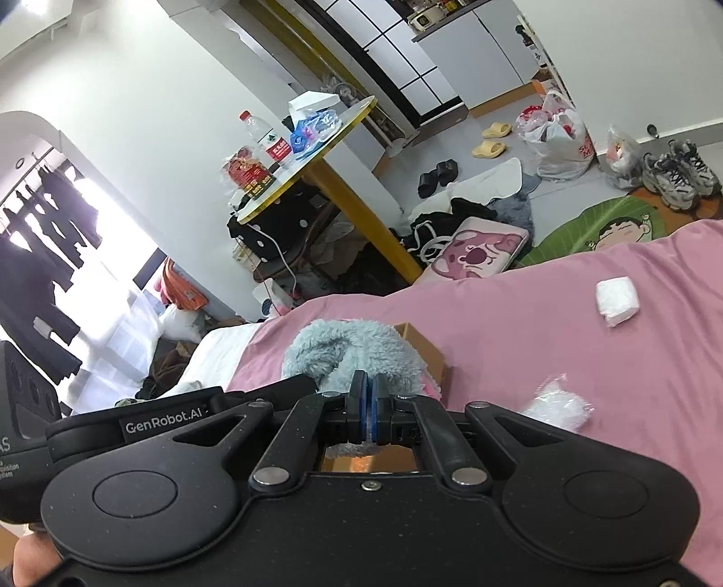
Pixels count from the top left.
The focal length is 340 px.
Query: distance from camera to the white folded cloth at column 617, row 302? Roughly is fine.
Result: 26 centimetres
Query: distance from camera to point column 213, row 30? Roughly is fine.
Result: 116 centimetres
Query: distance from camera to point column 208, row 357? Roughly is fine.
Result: 110 centimetres
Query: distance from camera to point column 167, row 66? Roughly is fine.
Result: 110 centimetres
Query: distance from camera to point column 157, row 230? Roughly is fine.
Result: 138 centimetres
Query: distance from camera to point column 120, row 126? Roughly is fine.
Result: 112 centimetres
